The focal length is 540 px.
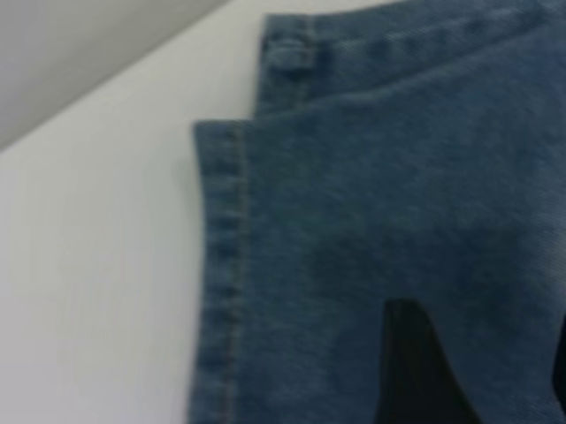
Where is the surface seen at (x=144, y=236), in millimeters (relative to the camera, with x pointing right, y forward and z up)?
(-64, 241, -7)

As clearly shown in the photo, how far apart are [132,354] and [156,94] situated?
0.392 feet

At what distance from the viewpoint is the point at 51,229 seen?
0.248m

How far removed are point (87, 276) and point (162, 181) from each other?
0.174 ft

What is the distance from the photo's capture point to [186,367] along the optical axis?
21.9 cm

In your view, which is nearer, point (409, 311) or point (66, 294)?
point (409, 311)

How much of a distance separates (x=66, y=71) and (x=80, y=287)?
11.3 centimetres

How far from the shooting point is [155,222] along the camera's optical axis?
0.241 metres

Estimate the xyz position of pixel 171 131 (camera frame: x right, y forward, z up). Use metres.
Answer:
(-0.055, 0.252, 0.041)

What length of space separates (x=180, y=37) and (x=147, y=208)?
3.31 inches

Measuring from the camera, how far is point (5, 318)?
23.8 cm

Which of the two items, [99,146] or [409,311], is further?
[99,146]

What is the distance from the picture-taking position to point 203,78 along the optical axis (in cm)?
25.4

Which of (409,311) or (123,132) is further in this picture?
(123,132)

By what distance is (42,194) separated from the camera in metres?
0.254

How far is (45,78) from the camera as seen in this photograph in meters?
0.277

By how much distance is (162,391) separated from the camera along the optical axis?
0.721 ft

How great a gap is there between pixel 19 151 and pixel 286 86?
13.3 cm

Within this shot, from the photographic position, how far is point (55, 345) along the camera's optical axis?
9.13 inches

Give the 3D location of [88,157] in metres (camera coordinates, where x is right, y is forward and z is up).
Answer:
(-0.094, 0.256, 0.029)
